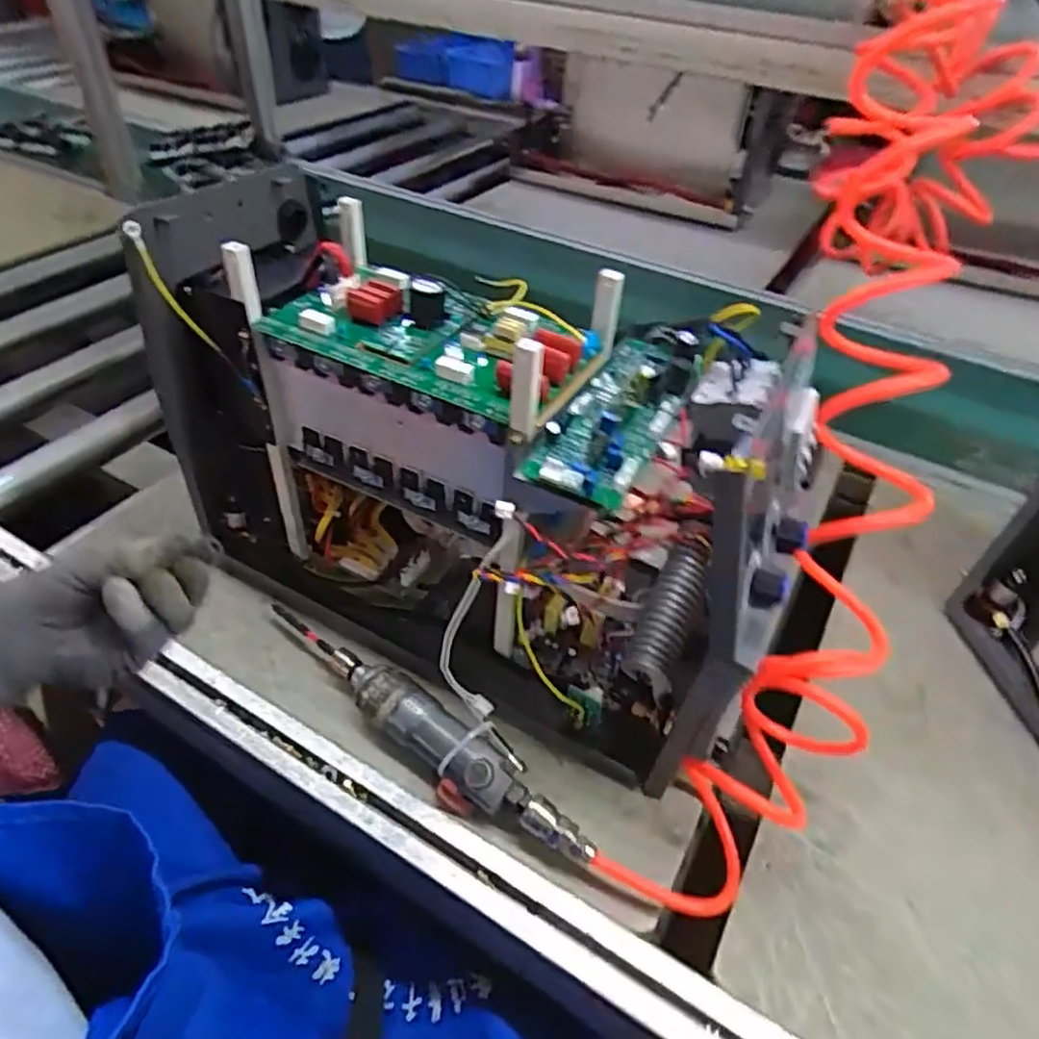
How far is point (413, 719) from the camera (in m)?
0.501
